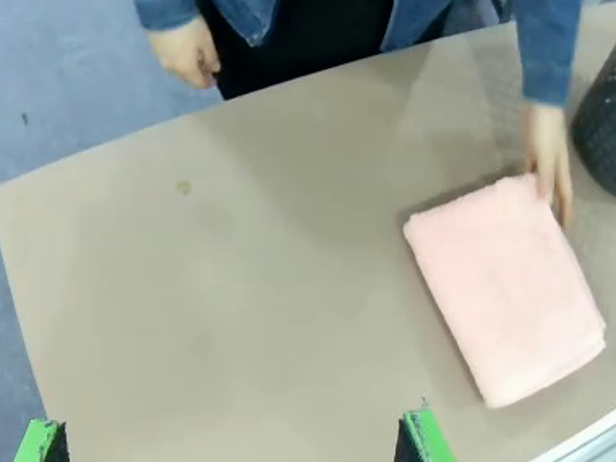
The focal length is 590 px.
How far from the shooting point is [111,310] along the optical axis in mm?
689

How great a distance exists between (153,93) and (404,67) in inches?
45.20

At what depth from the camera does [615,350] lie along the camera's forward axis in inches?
29.22

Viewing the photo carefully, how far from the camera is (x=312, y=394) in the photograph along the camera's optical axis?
0.684 metres

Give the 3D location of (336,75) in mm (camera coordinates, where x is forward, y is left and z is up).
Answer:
(829, -44, 224)

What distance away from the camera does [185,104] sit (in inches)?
70.18

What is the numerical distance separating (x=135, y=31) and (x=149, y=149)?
1.293 metres

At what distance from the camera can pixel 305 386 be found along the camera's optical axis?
0.687 metres

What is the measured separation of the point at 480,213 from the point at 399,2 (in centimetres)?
28.9

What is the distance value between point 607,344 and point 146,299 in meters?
0.626

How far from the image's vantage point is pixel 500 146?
0.820m

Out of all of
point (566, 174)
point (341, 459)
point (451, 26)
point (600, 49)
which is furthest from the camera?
point (451, 26)

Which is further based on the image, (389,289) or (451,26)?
(451,26)

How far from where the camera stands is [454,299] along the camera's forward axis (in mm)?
690

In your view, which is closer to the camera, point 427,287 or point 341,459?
point 341,459

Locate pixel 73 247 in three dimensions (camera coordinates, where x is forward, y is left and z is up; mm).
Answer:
(709, 298, -19)

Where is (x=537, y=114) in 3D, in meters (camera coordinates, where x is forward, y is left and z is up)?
(0.702, -0.293, 0.149)

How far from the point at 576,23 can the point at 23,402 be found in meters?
1.564

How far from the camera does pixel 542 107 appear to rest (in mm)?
699

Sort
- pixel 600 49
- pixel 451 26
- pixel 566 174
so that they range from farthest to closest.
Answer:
pixel 451 26 > pixel 600 49 > pixel 566 174

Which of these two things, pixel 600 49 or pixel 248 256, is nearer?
pixel 248 256

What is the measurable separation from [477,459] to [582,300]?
0.240 meters

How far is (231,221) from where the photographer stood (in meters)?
0.742
